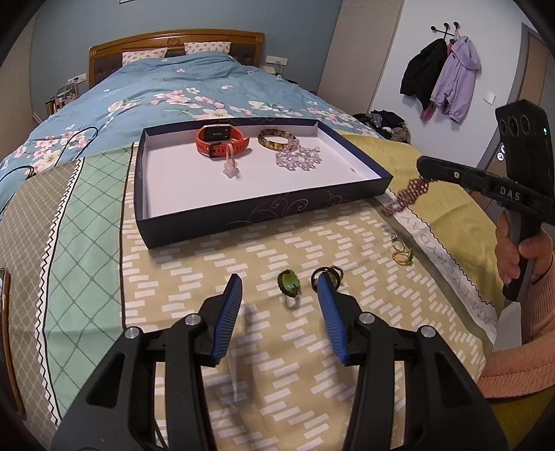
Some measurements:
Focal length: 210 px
- deeper of the surface at (228,213) and the surface at (158,90): The surface at (158,90).
- closer to camera (the surface at (196,164) vs the surface at (240,115)): The surface at (196,164).
- depth to the surface at (144,115): 428 mm.
- viewer distance to the surface at (101,265): 124 mm.
- the surface at (282,373) z-depth: 108 mm.
- true distance the surface at (282,373) to the surface at (228,213): 123 mm.
